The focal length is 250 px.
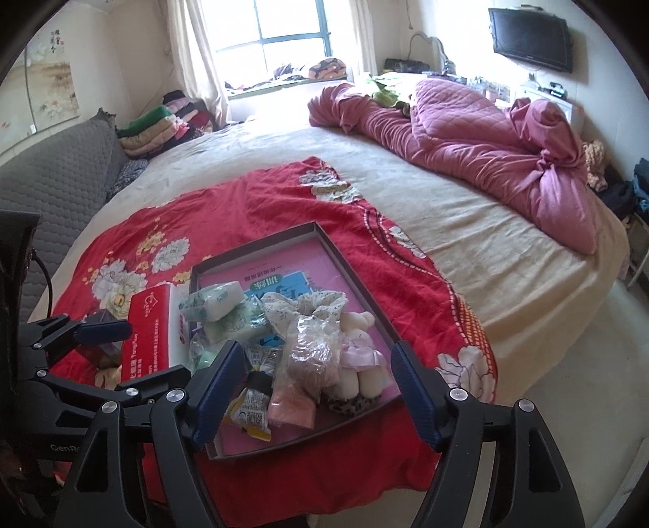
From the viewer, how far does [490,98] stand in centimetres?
135.5

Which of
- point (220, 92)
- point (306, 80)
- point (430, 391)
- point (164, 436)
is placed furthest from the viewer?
point (306, 80)

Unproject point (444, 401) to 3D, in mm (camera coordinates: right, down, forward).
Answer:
(45, 45, 75)

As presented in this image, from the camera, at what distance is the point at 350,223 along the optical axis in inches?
17.06

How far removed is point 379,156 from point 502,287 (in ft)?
1.834

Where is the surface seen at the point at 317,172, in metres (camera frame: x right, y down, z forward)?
(-0.005, -0.285, 0.633)

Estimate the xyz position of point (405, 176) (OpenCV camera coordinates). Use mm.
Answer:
(221, -261, 581)

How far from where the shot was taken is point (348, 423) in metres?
0.216

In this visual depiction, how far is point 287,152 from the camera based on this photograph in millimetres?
816

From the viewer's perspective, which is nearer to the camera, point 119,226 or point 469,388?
point 469,388

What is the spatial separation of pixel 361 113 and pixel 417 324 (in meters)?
0.869

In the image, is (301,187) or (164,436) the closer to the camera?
(164,436)

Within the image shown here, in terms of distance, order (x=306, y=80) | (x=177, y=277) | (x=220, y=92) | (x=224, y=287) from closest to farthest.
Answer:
(x=224, y=287) < (x=177, y=277) < (x=220, y=92) < (x=306, y=80)

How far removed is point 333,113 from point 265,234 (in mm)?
759

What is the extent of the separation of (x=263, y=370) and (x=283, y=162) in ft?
2.289

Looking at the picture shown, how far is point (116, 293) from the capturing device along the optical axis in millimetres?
423

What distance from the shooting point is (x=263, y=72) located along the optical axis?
2.469 m

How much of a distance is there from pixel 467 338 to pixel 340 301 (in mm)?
161

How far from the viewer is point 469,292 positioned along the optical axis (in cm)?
31.0

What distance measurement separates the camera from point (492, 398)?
0.727 ft

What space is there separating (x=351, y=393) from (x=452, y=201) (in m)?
0.464

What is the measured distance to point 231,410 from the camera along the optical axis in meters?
0.213

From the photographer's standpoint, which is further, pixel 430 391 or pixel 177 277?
pixel 177 277
